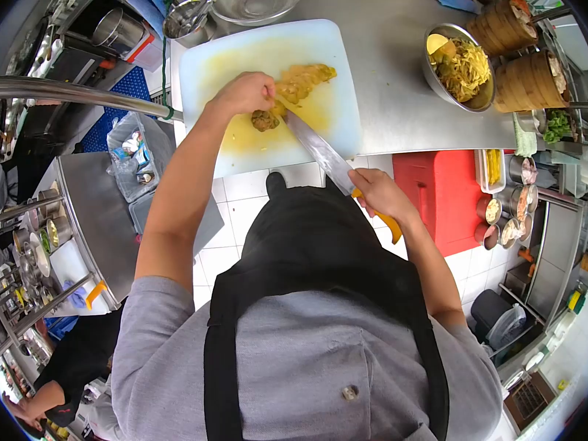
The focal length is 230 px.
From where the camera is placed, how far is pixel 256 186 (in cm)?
133.1

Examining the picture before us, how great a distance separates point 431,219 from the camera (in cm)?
85.3

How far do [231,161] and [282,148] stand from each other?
0.386ft

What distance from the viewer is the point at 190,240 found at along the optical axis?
0.995 ft

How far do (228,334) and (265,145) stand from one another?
1.242 feet

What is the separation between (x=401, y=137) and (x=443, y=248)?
2.265 ft

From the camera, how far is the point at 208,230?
118.8 centimetres

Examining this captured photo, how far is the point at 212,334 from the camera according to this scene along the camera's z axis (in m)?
0.18

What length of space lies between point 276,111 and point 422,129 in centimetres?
35.0

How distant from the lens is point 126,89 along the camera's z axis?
3.841 feet

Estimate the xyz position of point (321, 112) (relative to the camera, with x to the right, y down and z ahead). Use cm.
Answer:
(5.8, -22.6, 43.3)

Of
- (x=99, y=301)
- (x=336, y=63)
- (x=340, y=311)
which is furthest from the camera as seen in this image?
(x=99, y=301)

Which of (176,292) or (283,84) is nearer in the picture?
(176,292)

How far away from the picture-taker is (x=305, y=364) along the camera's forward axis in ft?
0.51

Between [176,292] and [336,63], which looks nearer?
[176,292]

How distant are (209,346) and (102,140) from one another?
2068mm

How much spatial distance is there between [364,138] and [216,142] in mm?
331

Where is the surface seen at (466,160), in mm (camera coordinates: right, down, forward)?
(709, -236, 704)

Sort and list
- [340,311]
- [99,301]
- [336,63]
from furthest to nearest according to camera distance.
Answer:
[99,301], [336,63], [340,311]

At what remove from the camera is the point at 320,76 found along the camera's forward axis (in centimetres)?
39.9

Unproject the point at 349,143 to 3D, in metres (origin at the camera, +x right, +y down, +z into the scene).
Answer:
(0.120, -0.165, 0.460)

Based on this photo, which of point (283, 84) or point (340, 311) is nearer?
point (340, 311)

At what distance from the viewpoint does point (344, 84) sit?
414mm
